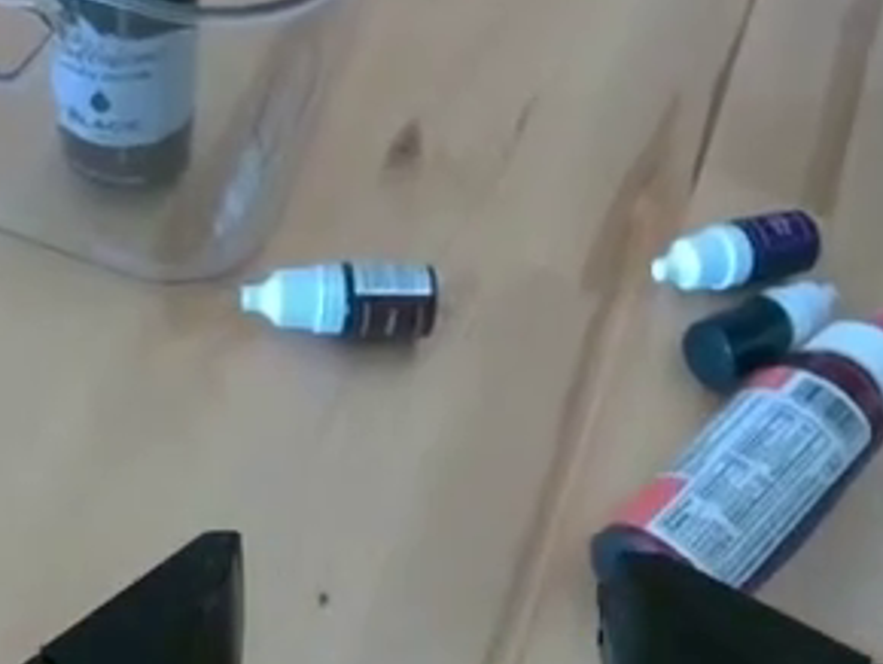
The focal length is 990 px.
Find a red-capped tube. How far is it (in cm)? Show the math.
Location: (768, 455)
Edges: (722, 408), (828, 509)
Span in pixels = √((828 − 722)² + (509 − 408)²) = 146 px
Physical span ≈ 3.3 cm
Depth = focal length × physical span ÷ span in pixels = 990 × 3.3 ÷ 146 = 22.4 cm
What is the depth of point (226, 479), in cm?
24.0
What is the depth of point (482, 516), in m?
0.247
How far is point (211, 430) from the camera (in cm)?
24.4
